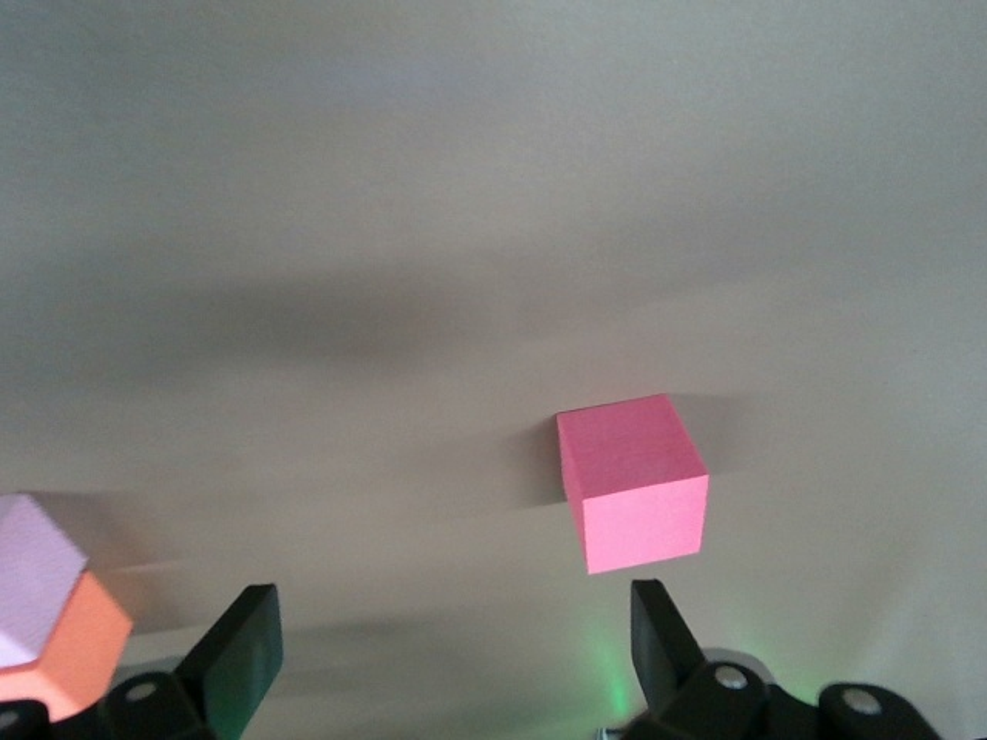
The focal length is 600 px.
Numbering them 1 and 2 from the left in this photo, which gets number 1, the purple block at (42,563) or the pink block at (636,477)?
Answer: The purple block.
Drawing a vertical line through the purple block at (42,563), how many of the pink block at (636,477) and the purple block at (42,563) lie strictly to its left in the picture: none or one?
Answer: None.
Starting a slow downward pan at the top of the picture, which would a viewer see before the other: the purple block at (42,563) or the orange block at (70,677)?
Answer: The purple block.
